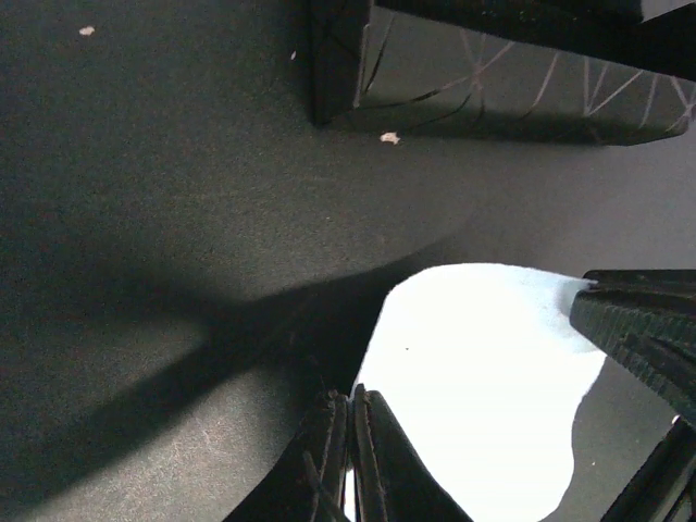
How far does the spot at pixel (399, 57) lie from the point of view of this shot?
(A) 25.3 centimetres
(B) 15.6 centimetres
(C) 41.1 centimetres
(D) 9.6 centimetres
(D) 9.6 centimetres
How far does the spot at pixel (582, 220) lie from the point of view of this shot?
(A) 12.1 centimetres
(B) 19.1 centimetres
(B) 19.1 centimetres
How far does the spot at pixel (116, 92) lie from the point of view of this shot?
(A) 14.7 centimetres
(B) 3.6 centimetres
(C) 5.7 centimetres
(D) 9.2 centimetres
(D) 9.2 centimetres
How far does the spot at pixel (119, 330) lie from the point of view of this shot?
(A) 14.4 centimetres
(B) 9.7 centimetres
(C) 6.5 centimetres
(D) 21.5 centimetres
(B) 9.7 centimetres
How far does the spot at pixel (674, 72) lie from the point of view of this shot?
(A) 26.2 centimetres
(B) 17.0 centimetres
(B) 17.0 centimetres
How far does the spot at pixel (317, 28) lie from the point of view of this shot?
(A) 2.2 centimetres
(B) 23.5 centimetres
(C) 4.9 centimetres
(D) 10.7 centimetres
(D) 10.7 centimetres
